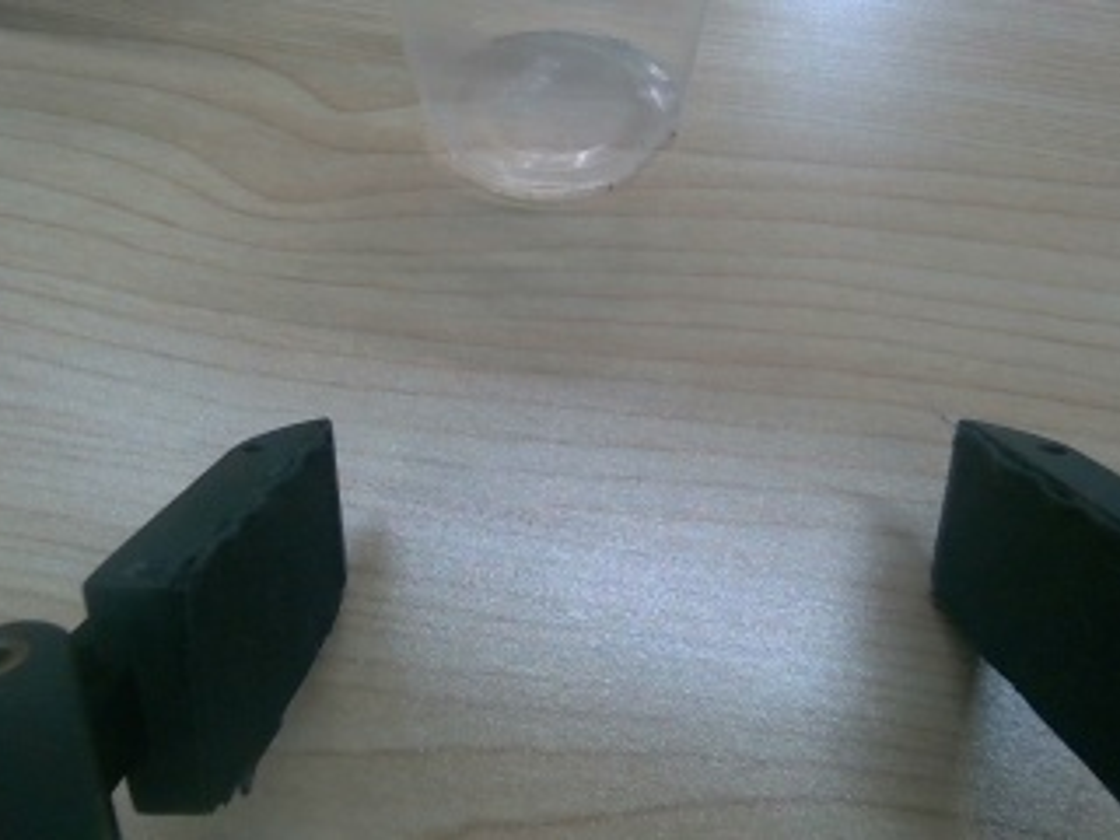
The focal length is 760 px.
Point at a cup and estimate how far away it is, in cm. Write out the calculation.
Position in the image: (551, 78)
Endpoints: (421, 99), (680, 99)
Span in pixels = 680 - 421 = 259 px
Real span ~ 5.1 cm
Distance = focal length * real span / span in pixels = 760 * 5.1 / 259 = 15.0 cm
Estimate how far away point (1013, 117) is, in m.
0.146
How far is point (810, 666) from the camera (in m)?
0.099
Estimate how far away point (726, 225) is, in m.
0.134
